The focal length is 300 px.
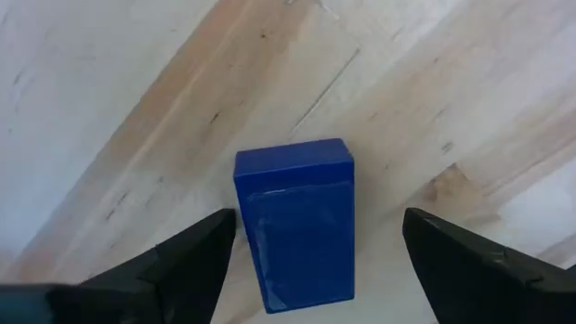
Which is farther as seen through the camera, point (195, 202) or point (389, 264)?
point (389, 264)

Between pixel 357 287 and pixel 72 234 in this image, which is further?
pixel 357 287

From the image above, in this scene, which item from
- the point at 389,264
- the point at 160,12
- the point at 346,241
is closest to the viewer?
the point at 160,12

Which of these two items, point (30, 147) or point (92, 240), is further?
point (92, 240)

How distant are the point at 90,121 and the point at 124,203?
31 mm

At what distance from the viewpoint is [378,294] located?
0.14m

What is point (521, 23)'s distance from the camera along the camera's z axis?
0.09m

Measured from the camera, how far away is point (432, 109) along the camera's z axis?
0.317ft

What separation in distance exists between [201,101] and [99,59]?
0.03 metres

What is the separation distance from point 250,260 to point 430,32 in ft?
0.34

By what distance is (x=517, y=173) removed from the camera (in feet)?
0.37

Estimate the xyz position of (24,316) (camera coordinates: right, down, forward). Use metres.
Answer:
(-0.031, 0.018, 0.035)

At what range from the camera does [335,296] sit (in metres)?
0.11

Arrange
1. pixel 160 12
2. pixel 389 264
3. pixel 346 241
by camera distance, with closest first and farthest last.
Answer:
pixel 160 12 < pixel 346 241 < pixel 389 264

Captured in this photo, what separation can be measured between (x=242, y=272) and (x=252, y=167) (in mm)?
61

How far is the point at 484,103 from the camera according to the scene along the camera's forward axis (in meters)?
0.10

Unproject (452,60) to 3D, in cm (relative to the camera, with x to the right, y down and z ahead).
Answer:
(4.9, -3.0, 8.9)

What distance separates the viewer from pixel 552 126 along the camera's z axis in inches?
4.08

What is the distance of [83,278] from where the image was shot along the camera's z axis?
0.12 meters

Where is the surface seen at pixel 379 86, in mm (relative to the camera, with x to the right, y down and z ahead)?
(28, -23, 92)

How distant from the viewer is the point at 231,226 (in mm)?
106

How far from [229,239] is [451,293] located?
69mm

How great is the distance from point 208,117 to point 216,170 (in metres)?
0.02
